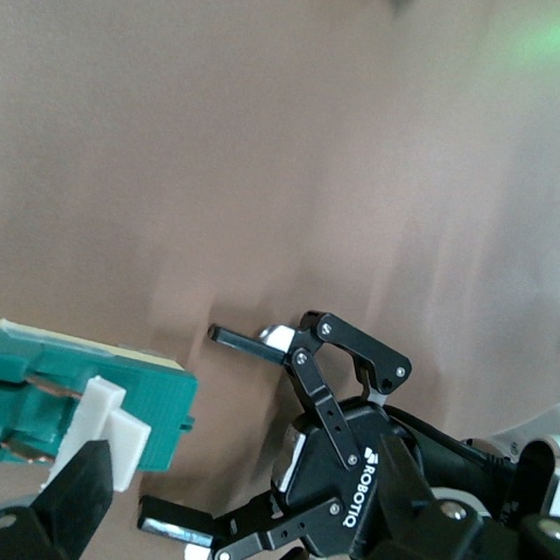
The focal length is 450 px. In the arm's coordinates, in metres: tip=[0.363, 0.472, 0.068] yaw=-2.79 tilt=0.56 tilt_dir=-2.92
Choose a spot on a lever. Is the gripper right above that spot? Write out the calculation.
Lever: at (104, 425)
Going straight down, the gripper lands at: (196, 399)
Offset right in the picture ~ -0.046 m
Offset up in the picture ~ 0.016 m (measured parallel to the ground, though from here the point appears below the landing spot)
Picture right, in the arm's axes = (cos(yaw), sin(yaw)) = (cos(-2.79), sin(-2.79)) = (-0.939, -0.344)
Picture up, in the arm's axes = (-sin(yaw), cos(yaw)) = (0.344, -0.939)
Move = offset right * picture right + offset up * picture up = -0.046 * (-0.939, -0.344) + 0.016 * (0.344, -0.939) = (0.049, 0.001) m
Goal = tip + move = (0.363, 0.472) + (0.049, 0.001) = (0.412, 0.473) m
Distance to move = sqrt(0.049**2 + 0.001**2) = 0.049 m
Lined up (within 0.02 m)? 0.049 >= 0.02, so no
